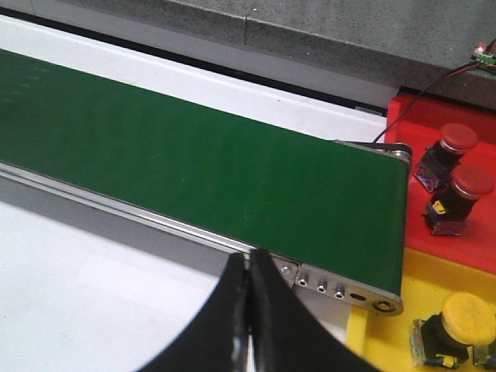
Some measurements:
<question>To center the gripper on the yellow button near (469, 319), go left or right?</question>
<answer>right</answer>
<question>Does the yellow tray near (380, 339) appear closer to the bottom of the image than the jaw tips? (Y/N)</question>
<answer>Y.</answer>
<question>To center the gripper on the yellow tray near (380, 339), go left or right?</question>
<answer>right</answer>
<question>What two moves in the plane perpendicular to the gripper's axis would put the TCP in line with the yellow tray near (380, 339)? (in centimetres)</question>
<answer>Shift 11.1 centimetres right and 17.4 centimetres down.</answer>
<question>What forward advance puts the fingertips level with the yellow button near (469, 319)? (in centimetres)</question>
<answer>About 11.8 centimetres along the axis.</answer>
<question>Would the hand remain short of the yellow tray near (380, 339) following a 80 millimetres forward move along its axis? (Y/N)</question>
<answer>Y.</answer>
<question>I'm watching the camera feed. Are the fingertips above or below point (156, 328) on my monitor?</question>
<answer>In the picture, the fingertips are above point (156, 328).</answer>
